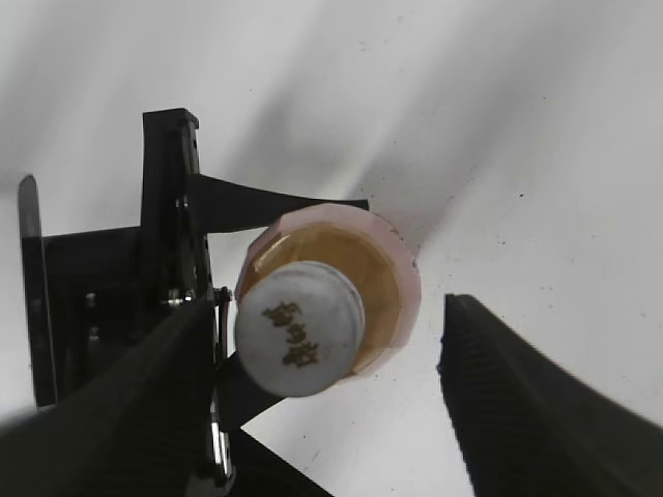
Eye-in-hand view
Operator: distance left right from fingers to the cap seen at (298,343) in mm? No need to be exact. Format: JSON Count left as positive.
Robot: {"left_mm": 7}
Operator: Estimate the camera's range to the cap seen at (298,343). (Unit: mm) No need to be exact. Format: JSON
Robot: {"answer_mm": 111}
